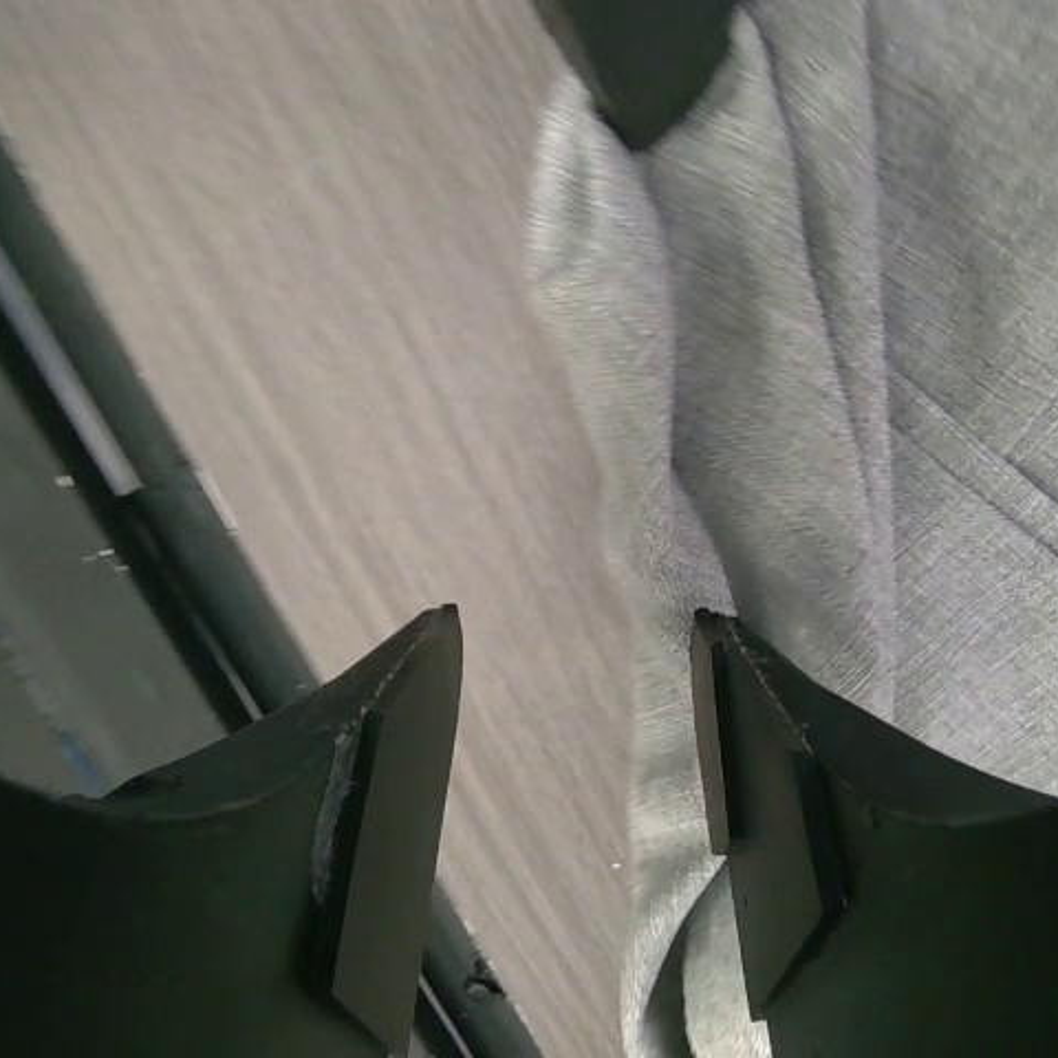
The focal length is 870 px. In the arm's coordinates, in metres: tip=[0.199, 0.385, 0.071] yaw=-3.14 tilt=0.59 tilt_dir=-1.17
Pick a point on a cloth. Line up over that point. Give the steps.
Cloth: at (926, 331)
Where the gripper would land: (640, 531)
Gap right in the image ≈ 0.056 m
Gap up in the image ≈ 0.048 m
Image right, in the arm's axes = (cos(yaw), sin(yaw)) = (cos(-3.14), sin(-3.14)) = (-1.000, -0.002)
Image up, in the arm's axes = (-sin(yaw), cos(yaw)) = (0.002, -1.000)
Move = gap right × image right + gap up × image up = 0.056 × (-1.000, -0.002) + 0.048 × (0.002, -1.000) = (-0.056, -0.048) m
New position = tip + move = (0.199, 0.385) + (-0.056, -0.048) = (0.143, 0.337) m
Length of the move = √((-0.056)² + (-0.048)²) = 0.074 m
Lined up before the move (within 0.02 m)? 0.074 ≥ 0.02, so no
